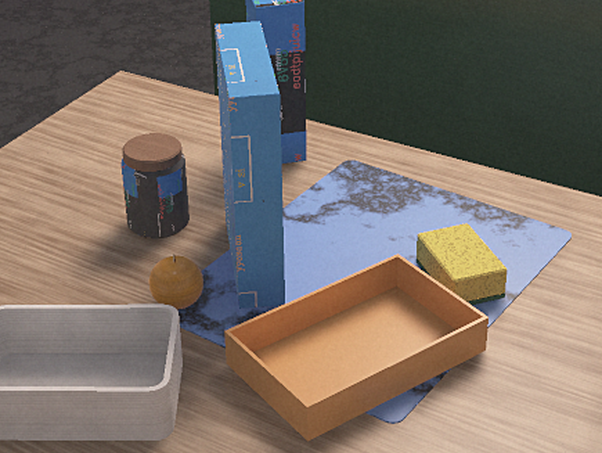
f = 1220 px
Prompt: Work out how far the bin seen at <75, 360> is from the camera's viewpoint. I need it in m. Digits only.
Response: 1.30

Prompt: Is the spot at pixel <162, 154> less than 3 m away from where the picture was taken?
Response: yes

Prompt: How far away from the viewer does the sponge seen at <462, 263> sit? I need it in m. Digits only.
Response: 1.37

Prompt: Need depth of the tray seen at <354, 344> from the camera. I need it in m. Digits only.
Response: 1.32

